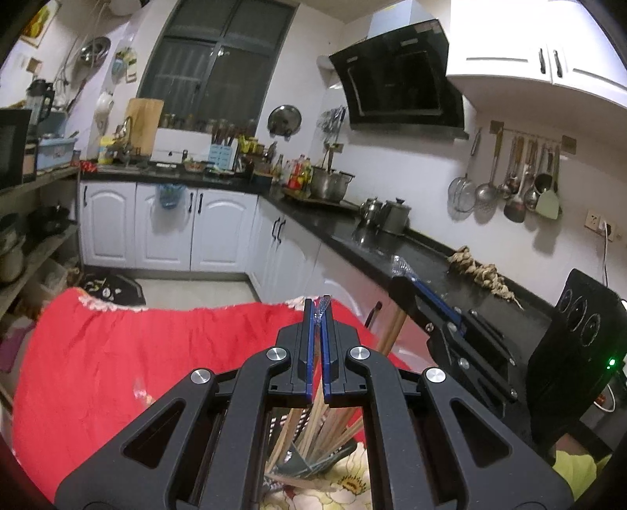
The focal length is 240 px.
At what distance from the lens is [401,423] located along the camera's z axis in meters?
0.048

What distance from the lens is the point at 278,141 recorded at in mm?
1984

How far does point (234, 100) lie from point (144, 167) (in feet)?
3.210

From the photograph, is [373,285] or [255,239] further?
[255,239]

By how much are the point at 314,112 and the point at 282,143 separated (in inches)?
17.18

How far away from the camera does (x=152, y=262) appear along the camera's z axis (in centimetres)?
138.4

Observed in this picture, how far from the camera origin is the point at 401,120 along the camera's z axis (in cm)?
112.4

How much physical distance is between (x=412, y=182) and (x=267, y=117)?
4.564 feet

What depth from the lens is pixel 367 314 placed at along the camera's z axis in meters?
0.677

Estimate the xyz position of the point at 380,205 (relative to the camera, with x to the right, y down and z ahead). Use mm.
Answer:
(343, -226, 1189)

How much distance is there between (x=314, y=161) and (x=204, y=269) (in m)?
1.280

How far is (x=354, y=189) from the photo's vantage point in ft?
5.262

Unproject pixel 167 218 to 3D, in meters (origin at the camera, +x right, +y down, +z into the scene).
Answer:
(-0.915, -0.197, 1.319)

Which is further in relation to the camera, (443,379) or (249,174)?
(249,174)

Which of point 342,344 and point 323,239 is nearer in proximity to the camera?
point 342,344

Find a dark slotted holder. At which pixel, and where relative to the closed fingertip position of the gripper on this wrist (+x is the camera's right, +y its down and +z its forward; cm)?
(333,457), offset (2.3, 19.6, 6.3)

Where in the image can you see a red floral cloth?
(117, 361)

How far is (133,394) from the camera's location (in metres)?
0.247

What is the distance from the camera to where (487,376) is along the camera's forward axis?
0.255 feet
